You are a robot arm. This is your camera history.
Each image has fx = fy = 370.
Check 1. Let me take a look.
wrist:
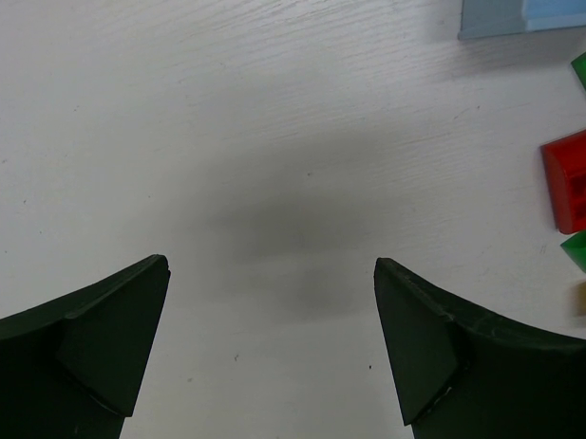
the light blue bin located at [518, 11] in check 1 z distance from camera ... 152 mm
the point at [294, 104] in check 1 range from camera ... 235 mm
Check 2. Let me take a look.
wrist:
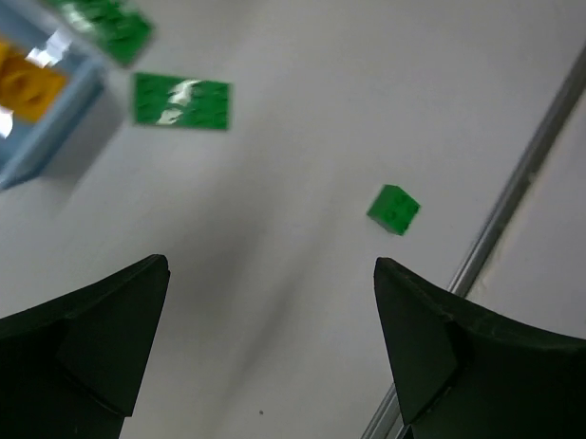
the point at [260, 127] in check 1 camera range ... 241 mm
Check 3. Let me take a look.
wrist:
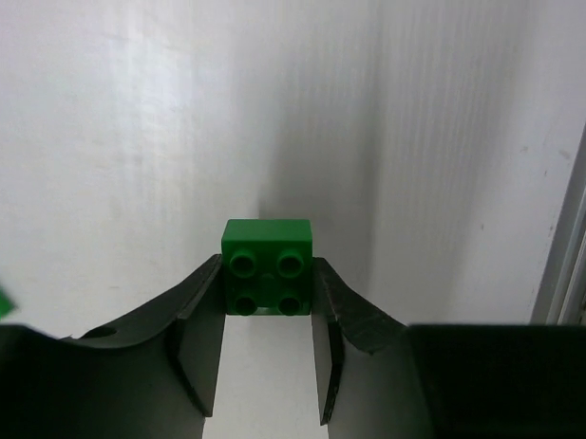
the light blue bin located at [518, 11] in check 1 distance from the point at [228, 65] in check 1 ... 151 mm
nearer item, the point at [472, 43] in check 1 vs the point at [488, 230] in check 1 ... the point at [472, 43] in check 1
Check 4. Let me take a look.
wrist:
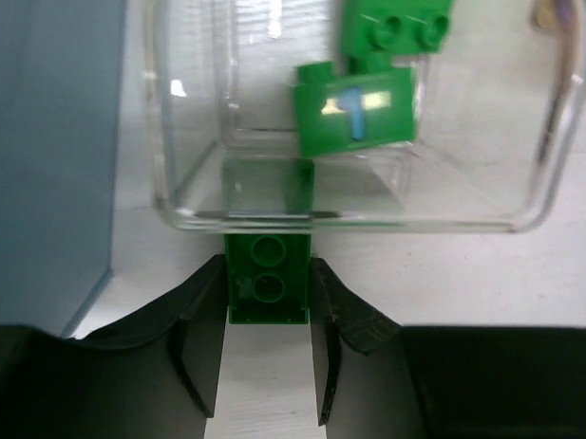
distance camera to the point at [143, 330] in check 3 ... 75 mm
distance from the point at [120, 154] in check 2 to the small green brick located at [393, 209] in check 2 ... 212 mm
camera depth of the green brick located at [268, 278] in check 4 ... 141 mm
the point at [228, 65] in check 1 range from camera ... 228 mm
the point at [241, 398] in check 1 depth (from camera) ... 336 mm
